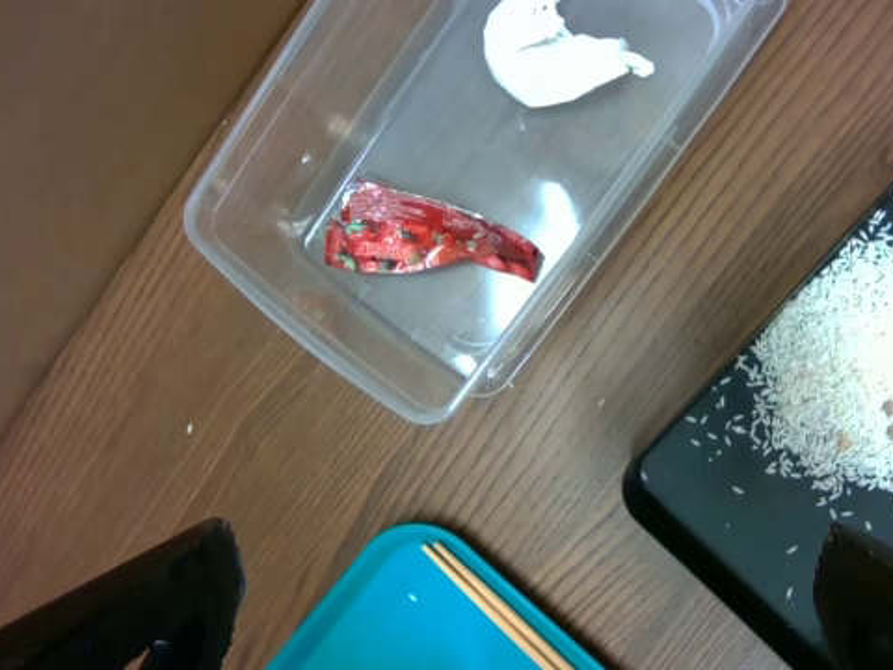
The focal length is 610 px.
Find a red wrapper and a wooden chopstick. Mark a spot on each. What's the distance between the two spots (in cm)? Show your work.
Red wrapper: pixel (400, 233), depth ≈ 37.6 cm
Wooden chopstick: pixel (523, 635), depth ≈ 38.1 cm
Offset in the image plane ≈ 26.5 cm
Depth offset = 38.1 − 37.6 = 0.5 cm
Straight-line distance = √(offset in the image plane² + depth offset²) = √(26.5² + 0.5²) = 26.5 cm
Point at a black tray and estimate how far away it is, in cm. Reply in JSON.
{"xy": [685, 503], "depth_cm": 36.8}
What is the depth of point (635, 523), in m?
0.38
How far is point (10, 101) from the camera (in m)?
0.32
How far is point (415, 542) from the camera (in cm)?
39.6
